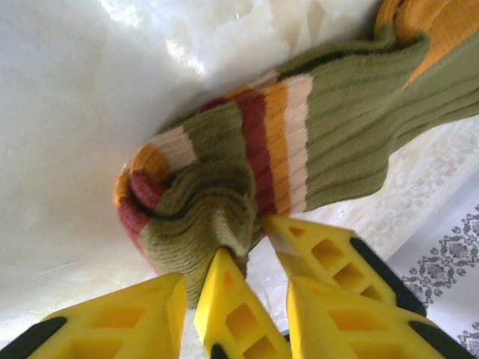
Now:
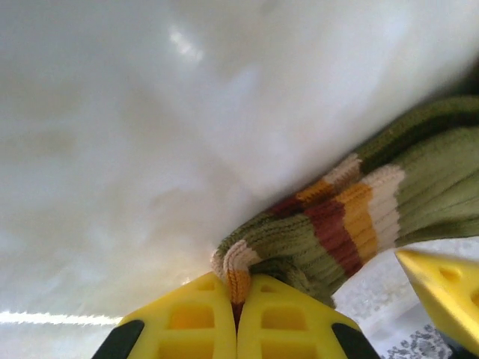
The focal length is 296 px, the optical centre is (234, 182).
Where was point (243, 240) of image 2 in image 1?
moved
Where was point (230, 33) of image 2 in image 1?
out of view
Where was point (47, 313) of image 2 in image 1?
out of view
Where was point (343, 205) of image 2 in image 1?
moved
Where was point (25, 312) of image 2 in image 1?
out of view
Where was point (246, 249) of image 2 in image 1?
moved
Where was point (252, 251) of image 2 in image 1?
moved
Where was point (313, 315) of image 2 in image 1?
on the gripper
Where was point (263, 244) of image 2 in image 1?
moved
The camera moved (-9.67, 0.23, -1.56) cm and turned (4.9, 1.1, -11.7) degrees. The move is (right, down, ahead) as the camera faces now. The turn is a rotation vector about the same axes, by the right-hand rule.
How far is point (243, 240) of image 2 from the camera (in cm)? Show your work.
Match in image 1: it moved, so can't triangulate
Depth ≈ 8.0 cm
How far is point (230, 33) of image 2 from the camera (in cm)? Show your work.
Match in image 1: out of view, so can't triangulate
Depth ≈ 4.5 cm
